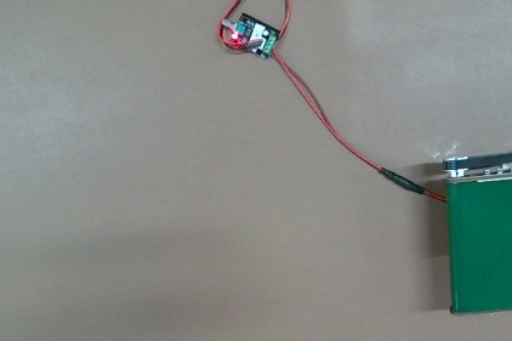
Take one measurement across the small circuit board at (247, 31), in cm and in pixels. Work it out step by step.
Actual size: about 5.1 cm
Endpoints: (234, 24), (273, 45)
Size in pixels = sqrt((273 - 234)^2 + (45 - 24)^2) = 44 px
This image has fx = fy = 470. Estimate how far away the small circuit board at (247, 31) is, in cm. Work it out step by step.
Distance = focal length * actual size / size in pixels = 470 * 5.1 / 44 = 54.5 cm
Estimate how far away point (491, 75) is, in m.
0.55
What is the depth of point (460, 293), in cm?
53.1
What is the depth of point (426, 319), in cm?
61.1
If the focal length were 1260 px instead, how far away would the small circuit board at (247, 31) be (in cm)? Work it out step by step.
Distance = focal length * actual size / size in pixels = 1260 * 5.1 / 44 = 146.0 cm
